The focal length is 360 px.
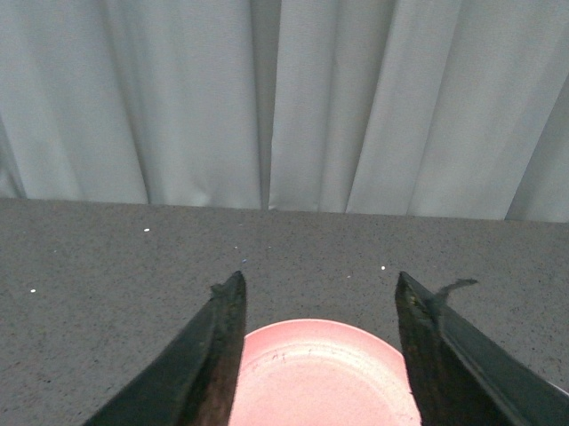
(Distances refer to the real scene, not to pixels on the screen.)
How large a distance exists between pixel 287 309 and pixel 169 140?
0.31 meters

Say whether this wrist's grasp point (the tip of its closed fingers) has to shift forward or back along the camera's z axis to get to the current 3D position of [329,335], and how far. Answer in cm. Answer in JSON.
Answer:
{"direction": "forward", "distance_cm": 25.9}

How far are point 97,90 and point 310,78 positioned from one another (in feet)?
0.95

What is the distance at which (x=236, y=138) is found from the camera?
51.5 cm

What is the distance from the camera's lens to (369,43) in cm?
45.0

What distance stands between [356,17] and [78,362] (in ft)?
1.63

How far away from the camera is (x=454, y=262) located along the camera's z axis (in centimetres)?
50.4

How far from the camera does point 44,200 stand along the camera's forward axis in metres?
0.59

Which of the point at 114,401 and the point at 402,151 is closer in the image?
the point at 114,401

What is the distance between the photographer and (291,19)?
1.335 ft

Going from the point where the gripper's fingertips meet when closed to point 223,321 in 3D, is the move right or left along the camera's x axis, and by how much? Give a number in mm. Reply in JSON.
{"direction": "left", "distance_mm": 23}

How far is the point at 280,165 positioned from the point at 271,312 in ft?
0.73

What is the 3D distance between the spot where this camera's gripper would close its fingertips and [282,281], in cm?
36.1

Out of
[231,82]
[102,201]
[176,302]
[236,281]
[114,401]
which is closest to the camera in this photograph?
[114,401]

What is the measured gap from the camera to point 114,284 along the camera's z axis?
443mm

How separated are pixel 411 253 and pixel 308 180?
0.19 meters

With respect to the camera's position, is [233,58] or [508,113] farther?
[508,113]

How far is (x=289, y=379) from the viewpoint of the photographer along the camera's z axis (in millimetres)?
337

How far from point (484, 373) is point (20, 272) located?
21.42 inches

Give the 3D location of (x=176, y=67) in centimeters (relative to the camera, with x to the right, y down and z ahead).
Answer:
(-14.1, -19.9, 46.5)

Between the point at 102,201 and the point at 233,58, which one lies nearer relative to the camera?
the point at 233,58

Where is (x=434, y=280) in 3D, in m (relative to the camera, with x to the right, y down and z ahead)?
(0.201, 0.084, 0.471)

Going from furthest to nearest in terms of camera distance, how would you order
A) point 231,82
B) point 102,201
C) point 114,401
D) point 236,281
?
point 102,201, point 231,82, point 236,281, point 114,401

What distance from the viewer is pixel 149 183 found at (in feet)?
1.92

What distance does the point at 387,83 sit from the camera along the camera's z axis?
45.5 centimetres

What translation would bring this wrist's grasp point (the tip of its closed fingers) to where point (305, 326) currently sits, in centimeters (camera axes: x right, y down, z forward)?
(1.2, 9.2, 26.2)

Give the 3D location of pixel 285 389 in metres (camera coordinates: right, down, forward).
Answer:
(0.002, 0.160, 0.330)
